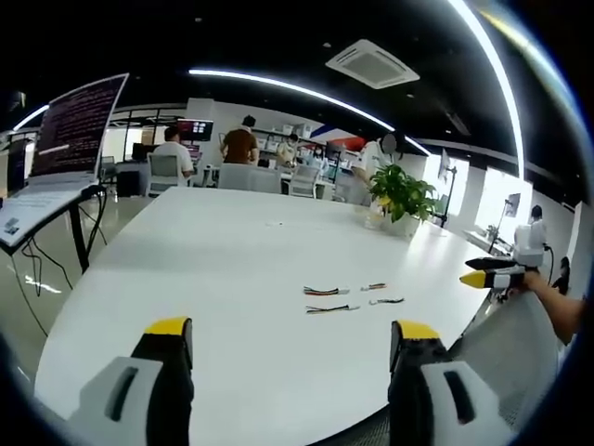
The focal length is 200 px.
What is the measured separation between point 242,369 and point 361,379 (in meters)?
0.143

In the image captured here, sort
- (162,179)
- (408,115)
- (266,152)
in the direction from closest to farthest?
(162,179) → (408,115) → (266,152)

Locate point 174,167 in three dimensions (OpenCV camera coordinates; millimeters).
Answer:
(-1328, -707, 1804)

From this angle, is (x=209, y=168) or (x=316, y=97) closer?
(x=209, y=168)

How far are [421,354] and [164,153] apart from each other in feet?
7.856

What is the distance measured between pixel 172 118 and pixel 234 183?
17.150 ft

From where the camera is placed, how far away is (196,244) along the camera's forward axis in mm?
424

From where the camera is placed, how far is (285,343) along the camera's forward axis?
22.7 cm

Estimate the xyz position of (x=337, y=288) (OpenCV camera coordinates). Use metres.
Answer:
(0.085, 0.113, 0.373)

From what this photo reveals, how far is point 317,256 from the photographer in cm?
49.8

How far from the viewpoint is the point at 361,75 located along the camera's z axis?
2130mm

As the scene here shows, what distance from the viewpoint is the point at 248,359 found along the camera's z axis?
0.191 meters

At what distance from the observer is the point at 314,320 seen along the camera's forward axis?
27.9cm

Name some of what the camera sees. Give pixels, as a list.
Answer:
- laptop [72, 129]

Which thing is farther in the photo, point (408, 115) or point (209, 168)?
point (408, 115)

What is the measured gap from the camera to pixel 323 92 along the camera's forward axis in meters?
3.645

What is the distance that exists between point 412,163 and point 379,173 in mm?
6245

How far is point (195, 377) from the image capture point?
14.5 centimetres
